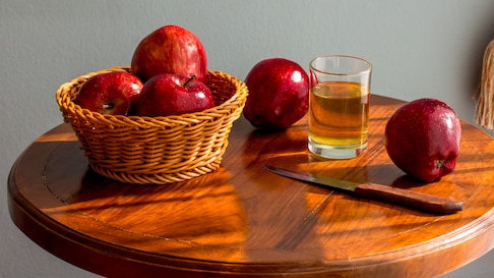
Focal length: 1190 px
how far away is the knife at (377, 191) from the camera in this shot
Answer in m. Approx. 1.104m
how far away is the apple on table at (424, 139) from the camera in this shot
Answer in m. Approx. 1.137m
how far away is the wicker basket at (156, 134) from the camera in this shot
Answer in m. Approx. 1.097m
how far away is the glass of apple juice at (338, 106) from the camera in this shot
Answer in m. Approx. 1.180m
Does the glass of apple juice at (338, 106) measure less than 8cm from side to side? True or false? True
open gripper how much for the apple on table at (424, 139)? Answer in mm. Approx. 72mm
